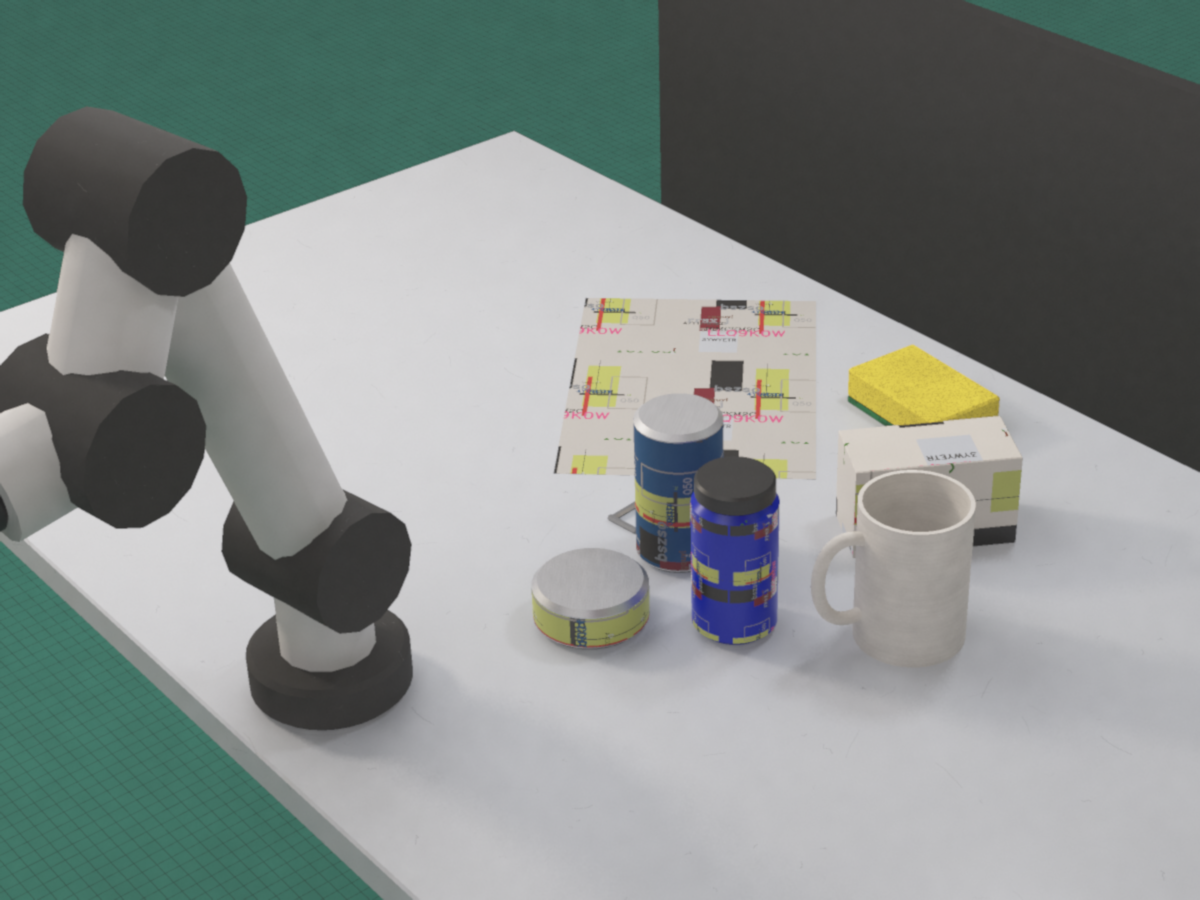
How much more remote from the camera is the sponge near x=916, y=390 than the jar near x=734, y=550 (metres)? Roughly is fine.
Approximately 0.3 meters.
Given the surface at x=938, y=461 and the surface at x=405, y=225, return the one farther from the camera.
Probably the surface at x=405, y=225.
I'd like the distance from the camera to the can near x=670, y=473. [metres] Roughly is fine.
I'd say 1.6 meters.
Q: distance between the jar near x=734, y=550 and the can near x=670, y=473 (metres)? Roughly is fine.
Estimated: 0.1 meters.
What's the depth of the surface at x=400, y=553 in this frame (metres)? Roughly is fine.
Depth: 1.5 meters.
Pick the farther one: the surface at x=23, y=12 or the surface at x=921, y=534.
That would be the surface at x=23, y=12.
